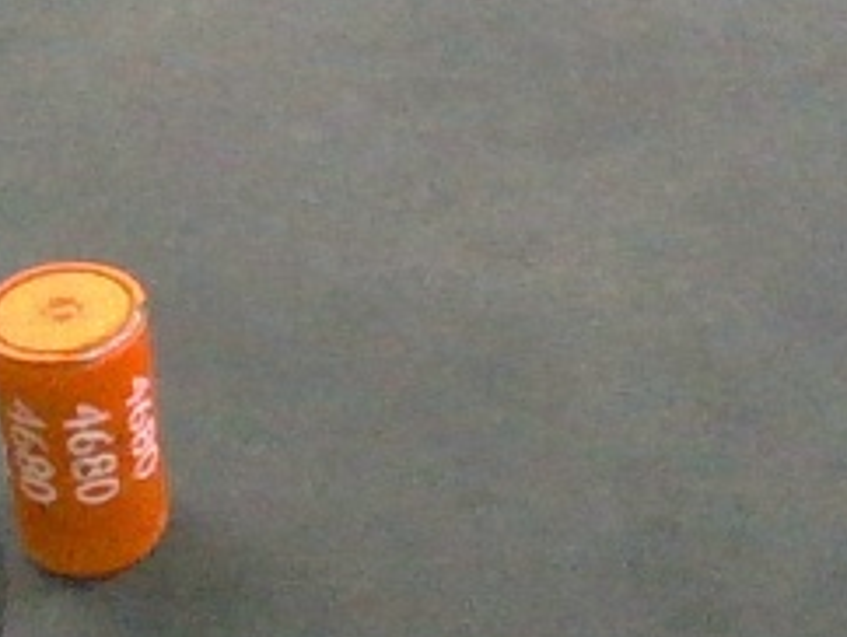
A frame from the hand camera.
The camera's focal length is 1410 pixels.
For my lab report, what is the width of the orange cap? Answer in cm. Roughly is fine. Number only. 4
Need to know how long the orange cap is before moving on. Answer in cm. Roughly is fine. Number only. 9
Checking: how far is the orange cap from my camera right now? Answer in cm. Roughly is fine. Number only. 37
